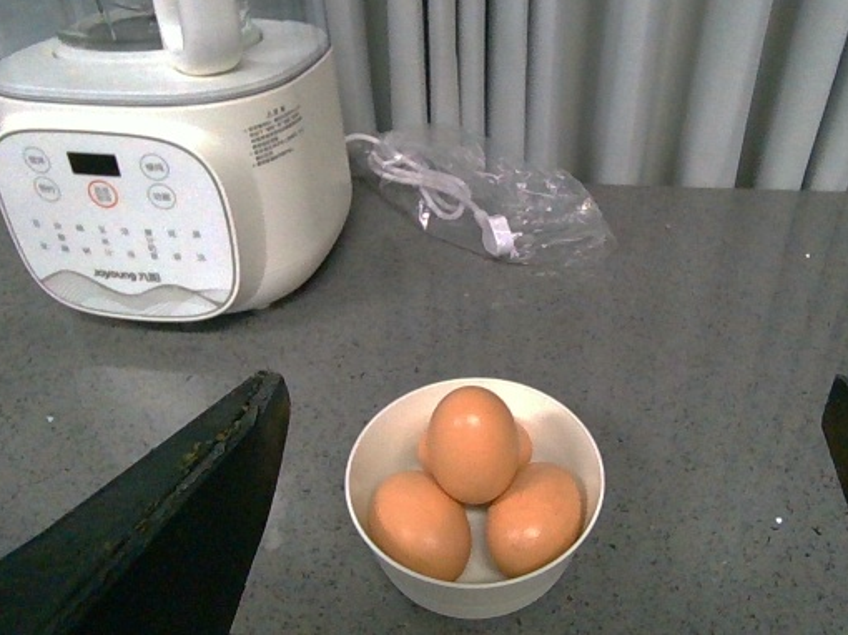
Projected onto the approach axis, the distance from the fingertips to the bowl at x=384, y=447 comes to 6.2 in.
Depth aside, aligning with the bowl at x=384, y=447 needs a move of 2.4 in left and 7.1 in down.
